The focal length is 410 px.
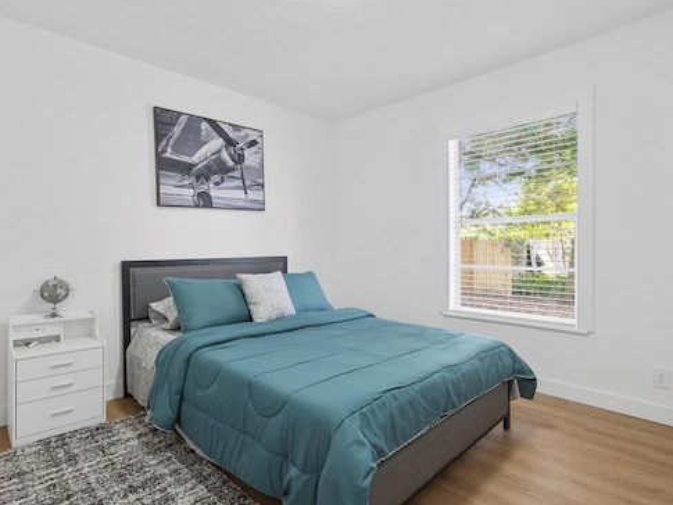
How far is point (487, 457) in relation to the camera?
2.31 meters

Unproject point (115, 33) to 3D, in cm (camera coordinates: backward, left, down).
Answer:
(-273, 153, -152)

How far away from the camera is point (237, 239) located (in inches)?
153

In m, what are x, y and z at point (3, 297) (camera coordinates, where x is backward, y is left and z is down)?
(-2.55, 2.13, 0.29)

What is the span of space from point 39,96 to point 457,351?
315cm

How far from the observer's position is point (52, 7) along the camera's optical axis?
2406 mm

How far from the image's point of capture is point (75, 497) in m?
1.84

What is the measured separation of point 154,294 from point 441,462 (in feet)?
7.82

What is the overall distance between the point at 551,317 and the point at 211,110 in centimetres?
335

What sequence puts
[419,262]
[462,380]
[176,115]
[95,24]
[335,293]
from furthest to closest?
1. [335,293]
2. [419,262]
3. [176,115]
4. [95,24]
5. [462,380]

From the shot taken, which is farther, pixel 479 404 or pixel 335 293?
pixel 335 293

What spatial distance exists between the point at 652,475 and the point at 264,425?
77.0 inches

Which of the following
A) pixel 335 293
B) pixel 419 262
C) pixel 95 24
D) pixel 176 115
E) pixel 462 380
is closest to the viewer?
pixel 462 380

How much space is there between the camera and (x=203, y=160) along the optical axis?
3566 mm

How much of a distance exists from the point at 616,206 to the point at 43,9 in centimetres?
396

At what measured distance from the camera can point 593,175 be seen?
297 cm

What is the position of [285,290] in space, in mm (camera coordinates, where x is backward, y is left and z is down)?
(-3335, 423, 306)

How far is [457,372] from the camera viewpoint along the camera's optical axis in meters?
2.11

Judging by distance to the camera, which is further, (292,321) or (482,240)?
(482,240)

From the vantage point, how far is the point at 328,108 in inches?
173

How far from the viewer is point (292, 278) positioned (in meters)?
3.65

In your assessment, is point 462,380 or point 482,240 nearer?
point 462,380

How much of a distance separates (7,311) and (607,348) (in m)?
4.04
